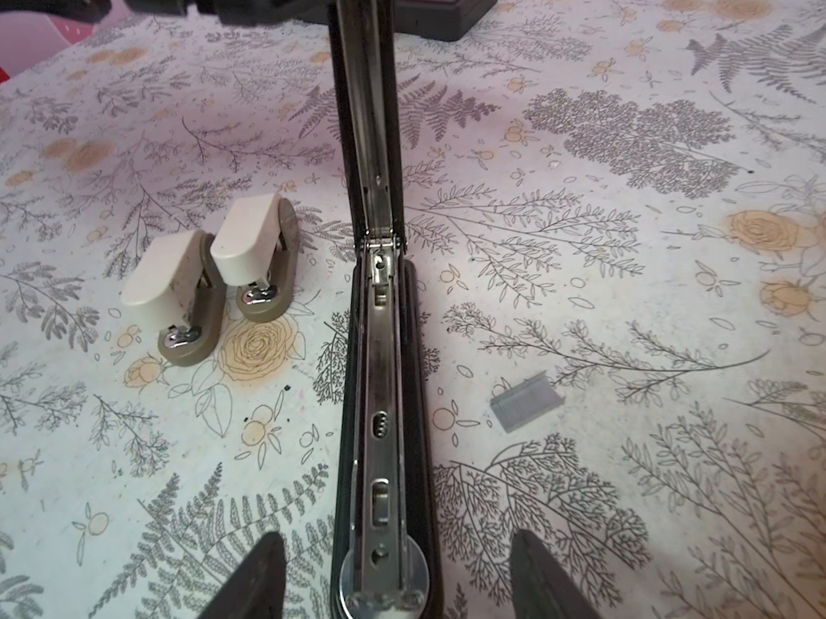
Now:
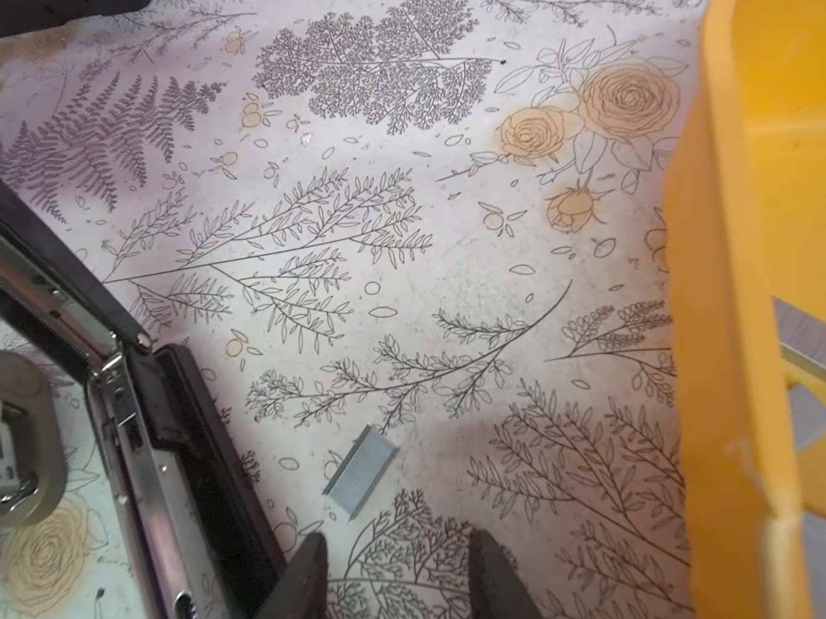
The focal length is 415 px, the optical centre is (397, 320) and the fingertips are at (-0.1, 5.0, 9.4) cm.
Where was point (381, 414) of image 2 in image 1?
[556, 372]
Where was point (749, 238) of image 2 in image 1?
out of view
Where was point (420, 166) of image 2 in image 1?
[648, 216]
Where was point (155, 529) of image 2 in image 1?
[373, 362]
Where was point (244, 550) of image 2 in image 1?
[414, 412]
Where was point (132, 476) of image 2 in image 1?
[368, 321]
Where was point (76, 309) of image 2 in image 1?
[383, 196]
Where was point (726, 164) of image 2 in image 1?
out of view
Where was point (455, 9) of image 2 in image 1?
[716, 122]
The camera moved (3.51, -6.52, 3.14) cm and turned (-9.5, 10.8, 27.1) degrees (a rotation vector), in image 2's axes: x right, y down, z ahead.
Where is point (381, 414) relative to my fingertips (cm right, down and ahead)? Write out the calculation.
Same point in image 1: (556, 372)
Lens distortion: small
With the camera's turn undone = (556, 372) rotated by (9.5, -10.8, -27.1) degrees = (465, 248)
Shift in y = 248 - 414 = -166 px
Pixels from centre = 248 - 320 = -72 px
Depth = (focal length * move down - pixels from centre * move ahead) / shift = (415 * (-6.52) - (-72) * 3.14) / (-166) = (-2705.8 - (-226.08)) / (-166) = -2479.72 / (-166) = 14.9 cm
Right of the camera ≈ -0.6 cm
Down from the camera ≈ 3.2 cm
Offset = (right, down, depth) - fingertips = (-0.6, 3.2, 14.9) - (-0.1, 5.0, 9.4) = (-0.5, -1.8, 5.5) cm
Would closing now pinch that exact spot? no
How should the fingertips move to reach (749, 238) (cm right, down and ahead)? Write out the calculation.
Same point in image 1: out of view, so can't triangulate
Depth ≈ 8.0 cm
Right of the camera = (x - centre x) * depth / focal length = (749 - 397) * 8.0 / 415 = 6.8 cm
Down from the camera = (y - centre y) * depth / focal length = (238 - 320) * 8.0 / 415 = -1.6 cm
Offset = (right, down, depth) - fingertips = (6.8, -1.6, 8.0) - (-0.1, 5.0, 9.4) = (6.9, -6.6, -1.4) cm
Would closing now pinch that exact spot? no
